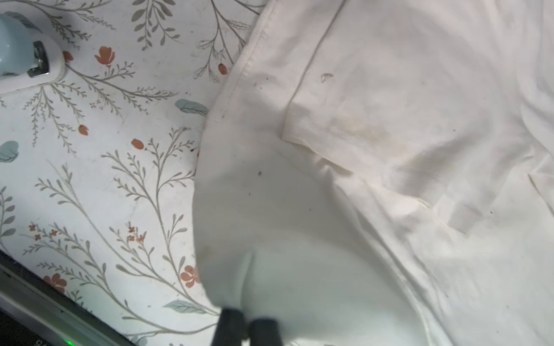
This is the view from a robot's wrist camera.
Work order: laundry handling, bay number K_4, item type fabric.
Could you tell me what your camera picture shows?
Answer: A white garment or cloth with some marks on it lies on a floral-patterned surface, with dark gripper tips at the bottom edge, part of a pale-blue and white object at the upper left and a dark-edged item at the lower left.
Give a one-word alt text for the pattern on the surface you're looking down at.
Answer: Floral
Which is nearer to the camera, would you say: the spot at (471, 150) or the spot at (87, 251)?
Answer: spot at (87, 251)
what depth is the spot at (110, 164) at
In metres, please.
Answer: 0.187
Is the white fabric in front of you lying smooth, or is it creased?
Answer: Creased, with folds
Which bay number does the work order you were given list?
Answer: Bay K_4
Find the distance between the white shirt at (410, 150) and the camera. In metres, please.
Answer: 0.232
